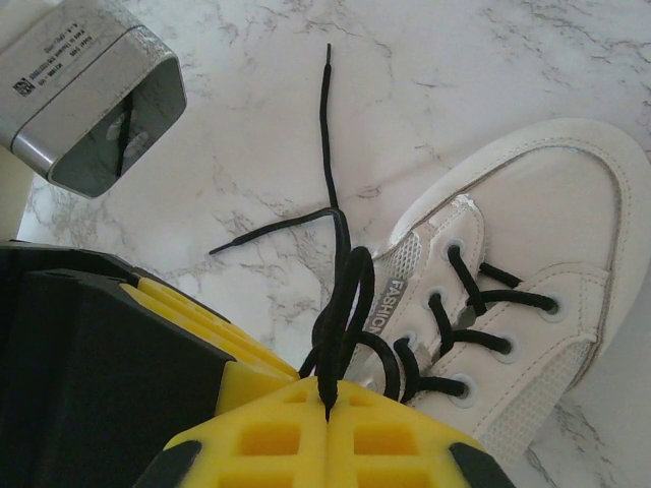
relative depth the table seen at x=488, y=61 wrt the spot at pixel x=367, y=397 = 5 inches
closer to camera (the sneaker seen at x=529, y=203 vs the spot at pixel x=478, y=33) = the sneaker seen at x=529, y=203
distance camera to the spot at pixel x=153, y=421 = 3 inches
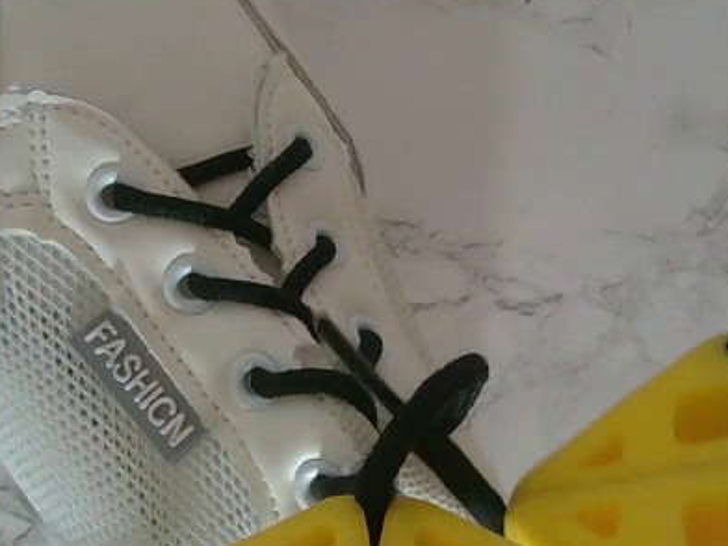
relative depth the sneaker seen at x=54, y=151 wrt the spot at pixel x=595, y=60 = -6 inches
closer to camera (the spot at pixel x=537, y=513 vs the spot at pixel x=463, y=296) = the spot at pixel x=537, y=513
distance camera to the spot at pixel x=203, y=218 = 5 inches
